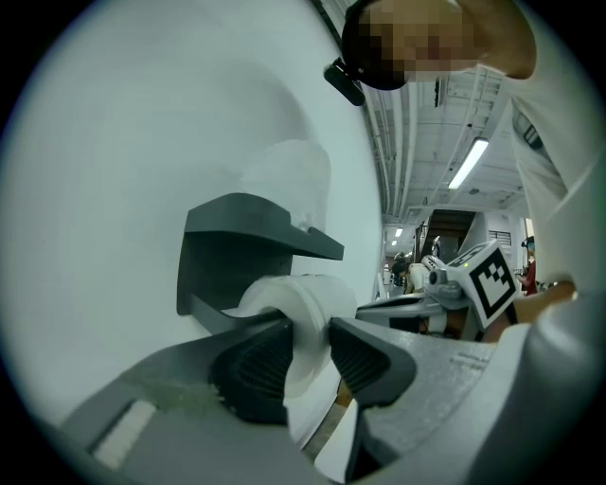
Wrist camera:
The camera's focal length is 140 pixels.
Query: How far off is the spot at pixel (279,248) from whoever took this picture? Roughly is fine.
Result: 0.22 m
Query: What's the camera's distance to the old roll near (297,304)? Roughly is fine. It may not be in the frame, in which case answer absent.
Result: 0.10 m
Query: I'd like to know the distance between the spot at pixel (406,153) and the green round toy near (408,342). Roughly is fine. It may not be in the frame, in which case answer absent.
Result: absent
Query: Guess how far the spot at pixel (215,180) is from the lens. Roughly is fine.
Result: 0.13 m
